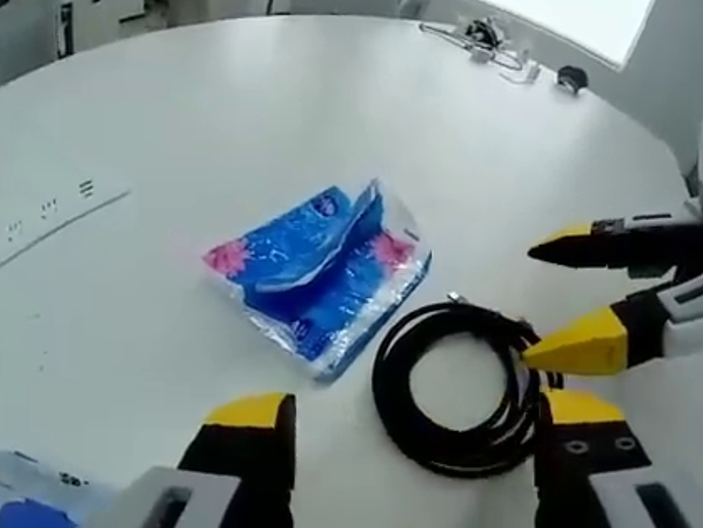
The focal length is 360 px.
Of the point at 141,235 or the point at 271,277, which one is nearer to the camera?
the point at 271,277

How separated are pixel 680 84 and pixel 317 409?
6.782 feet

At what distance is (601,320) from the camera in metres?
0.122

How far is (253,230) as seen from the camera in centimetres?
24.5

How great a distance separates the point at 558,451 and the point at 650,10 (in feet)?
6.887

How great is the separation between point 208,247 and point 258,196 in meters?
0.065

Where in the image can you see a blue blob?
(12, 522)

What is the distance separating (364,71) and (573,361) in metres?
0.559

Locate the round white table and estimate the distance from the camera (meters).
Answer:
(205,94), 0.388 meters

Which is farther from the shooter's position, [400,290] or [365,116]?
[365,116]

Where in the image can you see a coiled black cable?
(447, 386)

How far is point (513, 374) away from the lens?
19.3 centimetres

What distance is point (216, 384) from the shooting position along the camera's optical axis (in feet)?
0.570

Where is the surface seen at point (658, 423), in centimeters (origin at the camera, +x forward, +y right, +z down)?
(17.7, 23.2, 13.4)

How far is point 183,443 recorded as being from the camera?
0.486 ft

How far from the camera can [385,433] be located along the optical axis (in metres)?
0.171

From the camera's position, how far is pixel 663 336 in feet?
0.333

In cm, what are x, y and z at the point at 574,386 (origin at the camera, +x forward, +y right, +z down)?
(20.0, 15.1, 8.9)

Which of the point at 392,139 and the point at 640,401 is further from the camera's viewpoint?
the point at 392,139

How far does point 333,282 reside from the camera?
0.222m
